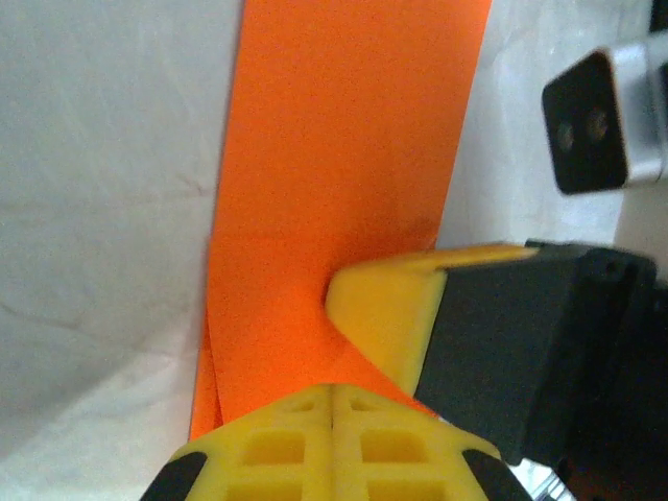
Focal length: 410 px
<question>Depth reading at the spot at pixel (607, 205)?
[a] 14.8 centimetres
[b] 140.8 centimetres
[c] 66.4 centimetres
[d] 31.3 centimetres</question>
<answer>d</answer>
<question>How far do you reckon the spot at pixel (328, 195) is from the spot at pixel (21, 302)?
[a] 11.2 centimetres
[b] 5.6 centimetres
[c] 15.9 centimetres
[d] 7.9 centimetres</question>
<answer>d</answer>
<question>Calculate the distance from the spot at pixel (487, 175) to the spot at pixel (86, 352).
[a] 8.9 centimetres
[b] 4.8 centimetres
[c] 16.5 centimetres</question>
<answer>c</answer>
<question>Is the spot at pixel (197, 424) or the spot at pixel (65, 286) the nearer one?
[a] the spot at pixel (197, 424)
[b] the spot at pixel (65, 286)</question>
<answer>b</answer>
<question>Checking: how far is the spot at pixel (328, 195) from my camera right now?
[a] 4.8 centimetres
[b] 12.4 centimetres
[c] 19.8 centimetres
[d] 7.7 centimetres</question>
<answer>b</answer>
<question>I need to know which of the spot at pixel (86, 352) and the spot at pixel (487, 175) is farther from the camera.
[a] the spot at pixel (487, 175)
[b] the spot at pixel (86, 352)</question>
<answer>a</answer>
